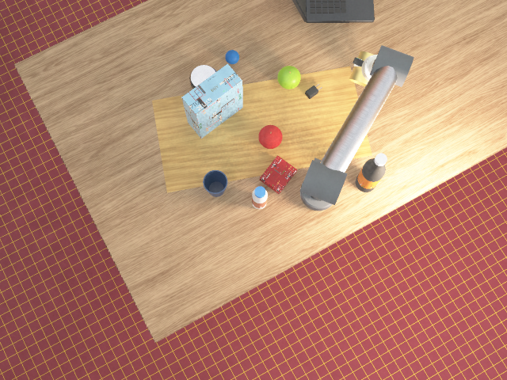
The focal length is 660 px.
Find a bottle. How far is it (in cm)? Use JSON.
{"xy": [371, 173], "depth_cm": 176.6}
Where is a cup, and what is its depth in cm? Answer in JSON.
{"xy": [215, 183], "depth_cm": 191.4}
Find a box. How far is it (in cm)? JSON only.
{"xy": [214, 100], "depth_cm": 177.3}
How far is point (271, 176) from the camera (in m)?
1.90
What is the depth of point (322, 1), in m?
2.06
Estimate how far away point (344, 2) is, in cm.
205.7
